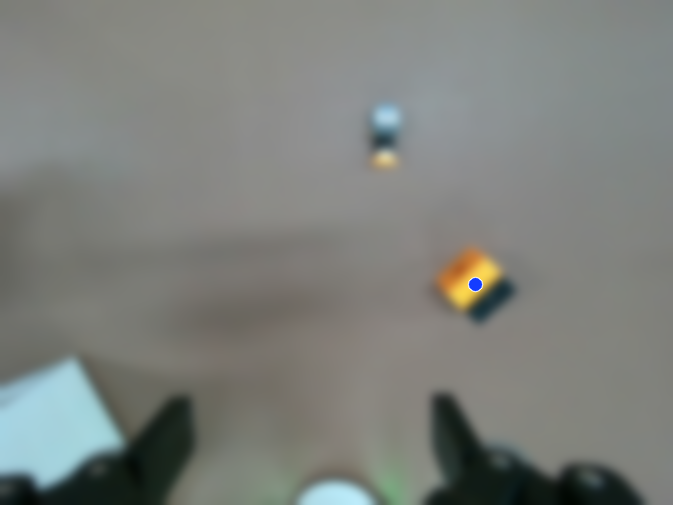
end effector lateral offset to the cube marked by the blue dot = right: 0.197 m
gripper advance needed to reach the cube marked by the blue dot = 0.375 m
